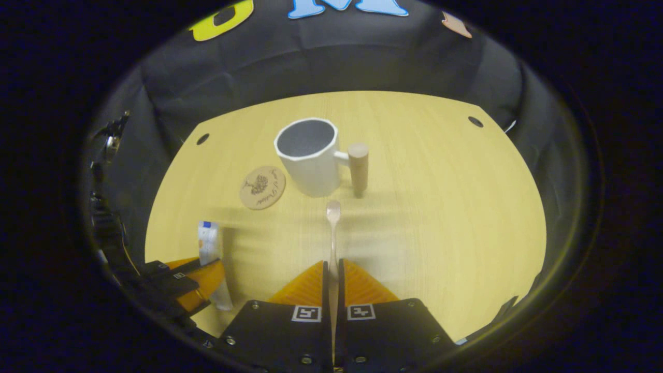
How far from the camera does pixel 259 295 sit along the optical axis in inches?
7.59

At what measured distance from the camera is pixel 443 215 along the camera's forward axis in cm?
20.9

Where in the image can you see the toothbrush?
(332, 228)

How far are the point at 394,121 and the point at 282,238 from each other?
34.8 centimetres

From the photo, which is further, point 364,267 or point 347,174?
point 347,174

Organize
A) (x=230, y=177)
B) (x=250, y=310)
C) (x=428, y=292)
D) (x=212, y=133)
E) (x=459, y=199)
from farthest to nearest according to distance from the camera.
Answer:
1. (x=212, y=133)
2. (x=230, y=177)
3. (x=459, y=199)
4. (x=428, y=292)
5. (x=250, y=310)

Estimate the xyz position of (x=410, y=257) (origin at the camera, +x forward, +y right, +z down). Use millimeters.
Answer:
(193, 110, 80)

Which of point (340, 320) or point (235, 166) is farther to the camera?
point (235, 166)

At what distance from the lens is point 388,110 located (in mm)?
344

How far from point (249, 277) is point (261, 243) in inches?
2.49

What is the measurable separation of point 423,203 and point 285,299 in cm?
22.7

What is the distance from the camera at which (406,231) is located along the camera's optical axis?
0.210 metres

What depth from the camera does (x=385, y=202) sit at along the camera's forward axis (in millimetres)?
233

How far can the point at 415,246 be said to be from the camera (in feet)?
0.650

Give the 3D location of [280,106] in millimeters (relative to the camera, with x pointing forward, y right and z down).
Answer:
(407, -130, -312)

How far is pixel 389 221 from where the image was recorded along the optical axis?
0.219 metres

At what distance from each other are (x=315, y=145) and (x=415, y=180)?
166mm

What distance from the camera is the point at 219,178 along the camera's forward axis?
297 millimetres
